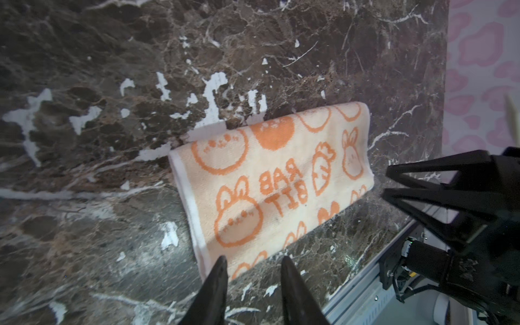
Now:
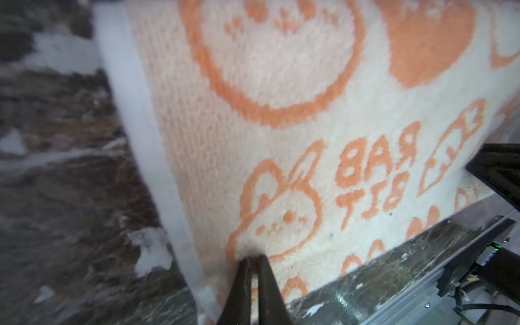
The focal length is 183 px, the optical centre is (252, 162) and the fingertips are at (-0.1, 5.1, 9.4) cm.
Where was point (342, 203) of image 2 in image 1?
[268, 201]
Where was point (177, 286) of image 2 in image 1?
[180, 258]
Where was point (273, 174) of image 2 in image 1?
[227, 191]
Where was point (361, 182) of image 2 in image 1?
[274, 190]
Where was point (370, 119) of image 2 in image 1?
[265, 163]
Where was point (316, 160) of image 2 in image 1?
[246, 184]
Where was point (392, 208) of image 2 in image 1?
[305, 201]
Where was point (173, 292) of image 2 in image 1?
[178, 262]
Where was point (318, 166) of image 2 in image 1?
[249, 186]
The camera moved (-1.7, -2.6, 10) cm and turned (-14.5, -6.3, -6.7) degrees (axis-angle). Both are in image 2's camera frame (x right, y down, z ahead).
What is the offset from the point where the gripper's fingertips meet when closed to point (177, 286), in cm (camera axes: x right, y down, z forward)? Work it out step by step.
Same point in image 1: (180, 258)
Lens distortion: small
Corrected for the turn = (180, 258) rotated by (14.5, 6.3, 6.7) degrees = (201, 196)
Shift in y = 196 - 286 = -90 px
Pixels from centre = 196 - 162 = 34 px
Depth = (focal length * move down - pixels from centre * move ahead) / shift = (183 * (-2.6) - 34 * 10) / (-90) = (-475.8 - 340) / (-90) = -815.8 / (-90) = 9.1 cm
Right of the camera ≈ -3.7 cm
Down from the camera ≈ 5.8 cm
Offset = (right, down, depth) - fingertips = (-3.7, 5.8, 9.1) - (-0.1, 5.1, 9.4) = (-3.6, 0.7, -0.3) cm
Between the fingers? maybe
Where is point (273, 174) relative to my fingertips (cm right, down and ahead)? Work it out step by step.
Same point in image 1: (227, 191)
Lens distortion: small, but non-square pixels can throw off triangulation
Estimated depth ≈ 7.6 cm
Right of the camera = (x - centre x) * depth / focal length = (273 - 252) * 7.6 / 183 = 0.9 cm
Down from the camera = (y - centre y) * depth / focal length = (174 - 162) * 7.6 / 183 = 0.5 cm
Offset = (right, down, depth) - fingertips = (0.9, 0.5, 7.6) - (-0.1, 5.1, 9.4) = (1.0, -4.6, -1.8) cm
Between the fingers? no
